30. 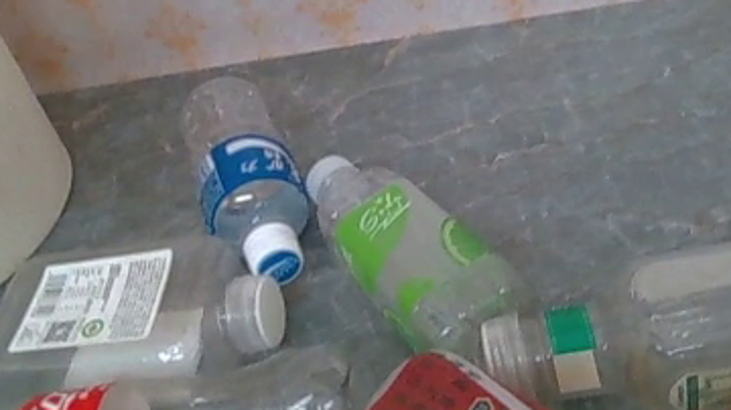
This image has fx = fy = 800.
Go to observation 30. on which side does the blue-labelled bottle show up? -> left
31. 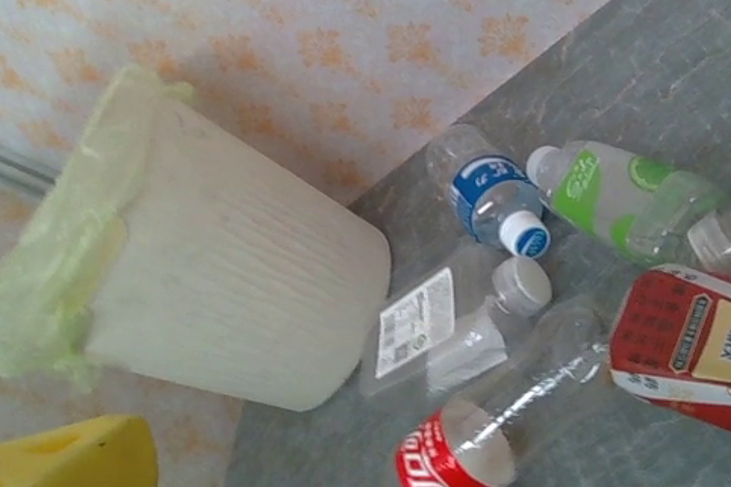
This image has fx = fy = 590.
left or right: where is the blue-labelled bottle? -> right
